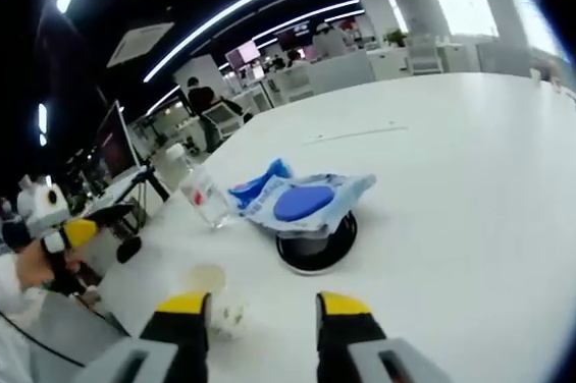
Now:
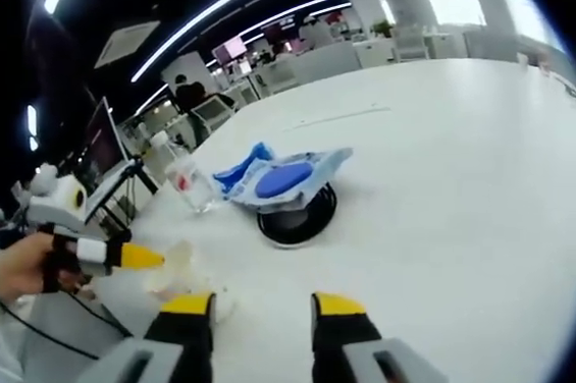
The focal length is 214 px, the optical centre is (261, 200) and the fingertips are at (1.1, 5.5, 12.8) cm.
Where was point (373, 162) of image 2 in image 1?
[391, 183]
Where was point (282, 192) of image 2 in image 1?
[303, 217]
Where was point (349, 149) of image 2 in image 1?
[372, 177]
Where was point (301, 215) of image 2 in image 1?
[322, 242]
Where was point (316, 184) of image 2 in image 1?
[339, 213]
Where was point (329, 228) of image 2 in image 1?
[350, 256]
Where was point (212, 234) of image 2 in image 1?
[228, 252]
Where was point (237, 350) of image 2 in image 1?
[250, 368]
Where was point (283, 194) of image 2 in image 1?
[305, 220]
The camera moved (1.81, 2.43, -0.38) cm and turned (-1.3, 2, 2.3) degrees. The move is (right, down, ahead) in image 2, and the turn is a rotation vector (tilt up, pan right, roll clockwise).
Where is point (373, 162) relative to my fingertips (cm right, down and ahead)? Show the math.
Same point in image 1: (391, 183)
Lens distortion: too large to triangulate
Depth ≈ 29.6 cm
Right of the camera ≈ 17.4 cm
Down from the camera ≈ -5.9 cm
From the fingertips = (right, down, depth) - fingertips = (17.4, -5.9, 29.6) - (1.1, 5.5, 12.8) = (16.3, -11.4, 16.8) cm
Is that point where the fingertips would close? no
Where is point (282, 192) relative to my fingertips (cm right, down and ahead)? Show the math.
Same point in image 1: (303, 217)
Lens distortion: small
Corrected for the turn = (303, 217) rotated by (1.3, -2, -2.3) degrees = (296, 210)
Shift in y = 210 - 192 = 18 px
Pixels from centre = 210 - 200 = 10 px
Depth = (focal length × move down - pixels from centre × move ahead) / shift = (214 × 2.43 - 10 × (-0.38)) / 18 = (520.02 - (-3.8)) / 18 = 523.82 / 18 = 29.1 cm
Right of the camera ≈ 3.0 cm
Down from the camera ≈ -1.2 cm
From the fingertips = (right, down, depth) - fingertips = (3.0, -1.2, 29.1) - (1.1, 5.5, 12.8) = (1.9, -6.7, 16.3) cm
Is that point where the fingertips would close? no
